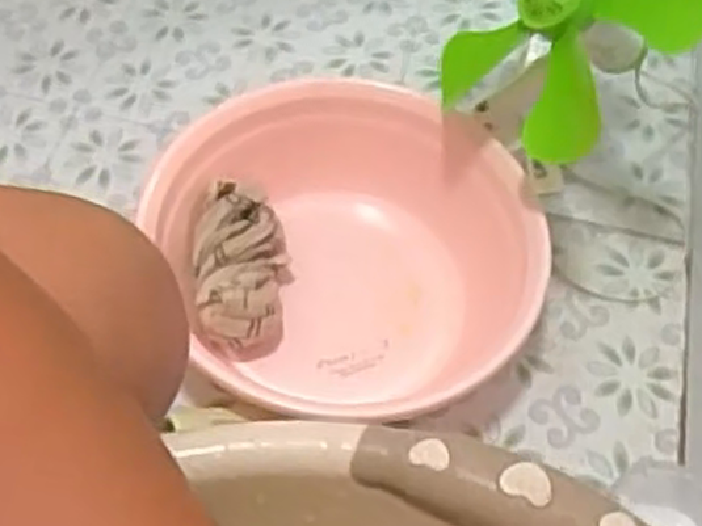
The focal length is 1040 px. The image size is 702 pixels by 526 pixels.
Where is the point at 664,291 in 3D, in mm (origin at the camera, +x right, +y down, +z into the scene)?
(277, 25, 930)

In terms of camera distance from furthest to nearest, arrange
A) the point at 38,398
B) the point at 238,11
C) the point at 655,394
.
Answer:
1. the point at 238,11
2. the point at 655,394
3. the point at 38,398

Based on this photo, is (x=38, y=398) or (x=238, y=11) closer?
(x=38, y=398)

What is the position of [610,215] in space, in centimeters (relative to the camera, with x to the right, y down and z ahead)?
(24.3, -4.4, 97.6)

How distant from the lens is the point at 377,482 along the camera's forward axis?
373 millimetres

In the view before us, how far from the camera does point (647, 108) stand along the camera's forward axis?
103.9 centimetres

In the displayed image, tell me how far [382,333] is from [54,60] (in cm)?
45.1

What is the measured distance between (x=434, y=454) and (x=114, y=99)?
771mm

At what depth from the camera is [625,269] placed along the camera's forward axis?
940 millimetres

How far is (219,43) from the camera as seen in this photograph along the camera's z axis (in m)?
1.102

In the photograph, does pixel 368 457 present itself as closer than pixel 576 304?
Yes

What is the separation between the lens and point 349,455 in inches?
14.74

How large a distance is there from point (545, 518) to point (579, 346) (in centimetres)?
56.0

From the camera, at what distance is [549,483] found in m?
0.360

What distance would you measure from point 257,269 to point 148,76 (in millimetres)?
308

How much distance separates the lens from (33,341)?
0.290 meters

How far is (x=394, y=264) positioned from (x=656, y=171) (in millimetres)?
278

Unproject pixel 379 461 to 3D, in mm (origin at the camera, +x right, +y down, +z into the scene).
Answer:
(10, 70, 370)

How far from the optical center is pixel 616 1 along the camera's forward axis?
0.728m

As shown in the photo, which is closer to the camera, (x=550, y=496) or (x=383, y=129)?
(x=550, y=496)

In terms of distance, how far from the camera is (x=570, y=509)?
0.357m

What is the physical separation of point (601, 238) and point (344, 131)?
10.11 inches

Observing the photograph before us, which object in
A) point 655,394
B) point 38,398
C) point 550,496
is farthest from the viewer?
point 655,394
